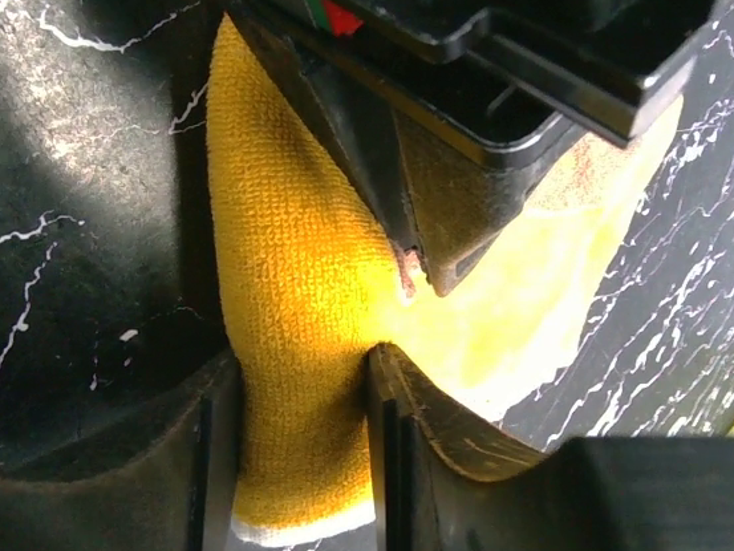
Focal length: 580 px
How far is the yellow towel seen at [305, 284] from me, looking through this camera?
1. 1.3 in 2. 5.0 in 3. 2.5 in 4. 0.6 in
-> 2
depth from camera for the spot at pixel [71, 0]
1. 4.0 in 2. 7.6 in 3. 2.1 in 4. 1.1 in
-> 1
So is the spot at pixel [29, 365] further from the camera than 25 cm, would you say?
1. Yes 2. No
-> 2
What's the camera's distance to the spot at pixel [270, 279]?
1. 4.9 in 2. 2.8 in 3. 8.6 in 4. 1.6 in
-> 1
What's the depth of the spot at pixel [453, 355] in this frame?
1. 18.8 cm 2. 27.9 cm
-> 1
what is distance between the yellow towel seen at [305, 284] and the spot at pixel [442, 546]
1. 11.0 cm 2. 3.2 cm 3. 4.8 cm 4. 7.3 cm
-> 4
